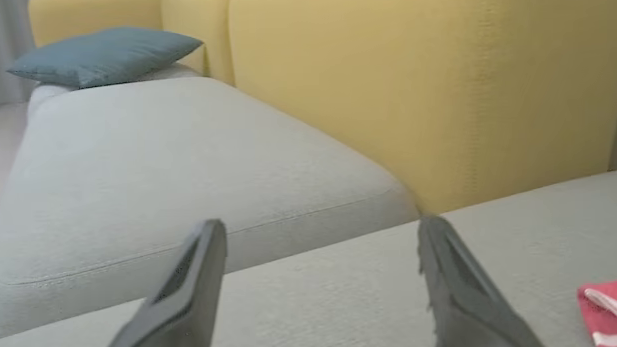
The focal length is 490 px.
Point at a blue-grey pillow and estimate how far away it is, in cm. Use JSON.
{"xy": [107, 57], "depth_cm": 151.5}
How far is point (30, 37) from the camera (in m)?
3.134
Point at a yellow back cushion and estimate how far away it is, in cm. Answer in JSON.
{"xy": [432, 40], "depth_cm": 65.4}
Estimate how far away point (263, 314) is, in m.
0.356
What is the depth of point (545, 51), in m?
0.619
